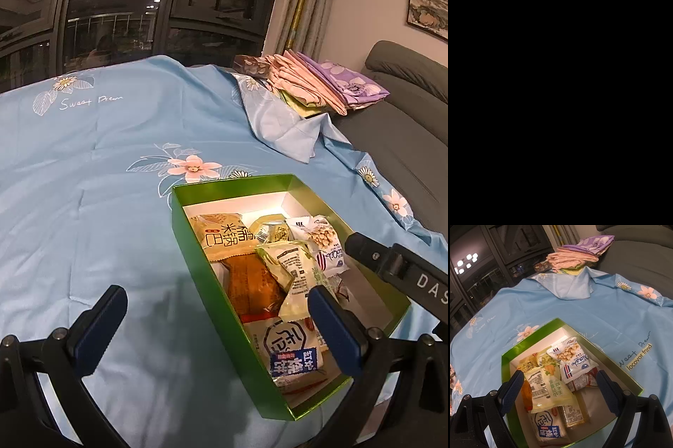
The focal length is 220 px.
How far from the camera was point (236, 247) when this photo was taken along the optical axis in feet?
0.805

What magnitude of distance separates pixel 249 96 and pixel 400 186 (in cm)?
53.2

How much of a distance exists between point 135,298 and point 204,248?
0.097 meters

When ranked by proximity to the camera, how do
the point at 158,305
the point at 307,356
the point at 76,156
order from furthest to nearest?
the point at 76,156 → the point at 158,305 → the point at 307,356

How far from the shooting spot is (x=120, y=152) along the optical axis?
1.409 feet

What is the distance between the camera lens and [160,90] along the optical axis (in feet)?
1.634

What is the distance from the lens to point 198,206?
0.968ft

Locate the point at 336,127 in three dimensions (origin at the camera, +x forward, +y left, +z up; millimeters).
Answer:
(645, -403, 345)

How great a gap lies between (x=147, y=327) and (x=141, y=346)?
22mm

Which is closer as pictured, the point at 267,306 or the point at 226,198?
the point at 267,306

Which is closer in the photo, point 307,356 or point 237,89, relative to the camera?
point 307,356

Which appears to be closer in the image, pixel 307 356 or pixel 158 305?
pixel 307 356

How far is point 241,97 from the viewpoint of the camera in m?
0.565

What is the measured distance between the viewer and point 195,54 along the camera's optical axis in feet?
3.348

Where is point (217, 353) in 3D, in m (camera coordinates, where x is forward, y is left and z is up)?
(0.187, 0.007, -0.128)

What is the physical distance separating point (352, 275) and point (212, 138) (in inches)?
18.47

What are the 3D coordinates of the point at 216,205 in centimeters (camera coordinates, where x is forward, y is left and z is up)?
(30.8, 1.1, 2.6)

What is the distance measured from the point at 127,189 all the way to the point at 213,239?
0.662 feet

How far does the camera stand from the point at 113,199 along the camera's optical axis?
1.060 ft

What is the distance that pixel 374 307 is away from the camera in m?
0.218

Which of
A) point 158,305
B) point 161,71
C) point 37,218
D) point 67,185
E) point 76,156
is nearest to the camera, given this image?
point 158,305

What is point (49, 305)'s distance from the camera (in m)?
0.178

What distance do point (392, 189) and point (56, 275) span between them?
0.762 m
